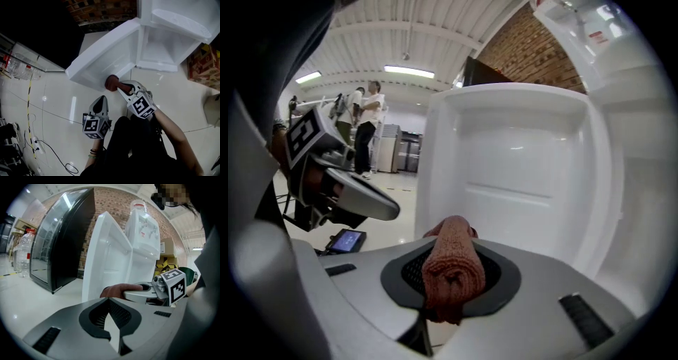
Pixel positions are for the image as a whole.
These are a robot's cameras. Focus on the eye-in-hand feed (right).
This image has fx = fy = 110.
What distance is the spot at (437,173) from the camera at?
182 millimetres
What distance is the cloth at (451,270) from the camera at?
49 millimetres
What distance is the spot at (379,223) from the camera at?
378 millimetres
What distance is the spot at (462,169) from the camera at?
188 millimetres
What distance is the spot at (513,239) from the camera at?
149 millimetres
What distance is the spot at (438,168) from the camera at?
181 millimetres
